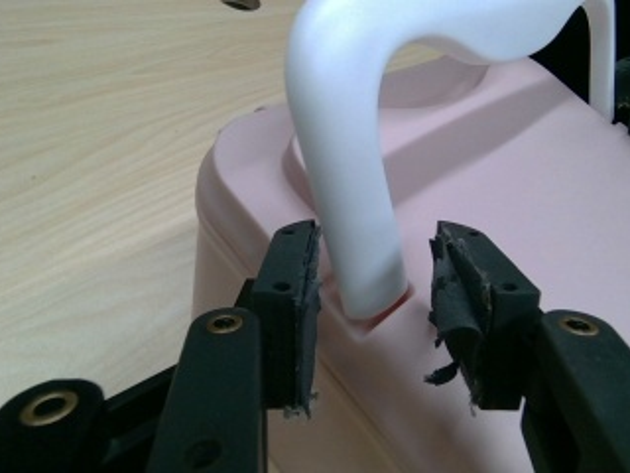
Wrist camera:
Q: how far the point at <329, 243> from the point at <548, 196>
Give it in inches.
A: About 5 inches.
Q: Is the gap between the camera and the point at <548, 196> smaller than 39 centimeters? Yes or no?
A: yes
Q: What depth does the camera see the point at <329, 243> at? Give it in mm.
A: Estimated at 94 millimeters.
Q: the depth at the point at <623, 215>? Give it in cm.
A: Somewhere near 17 centimeters.
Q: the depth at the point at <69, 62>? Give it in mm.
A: 351 millimeters.
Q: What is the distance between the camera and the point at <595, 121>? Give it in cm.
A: That's 21 centimeters.
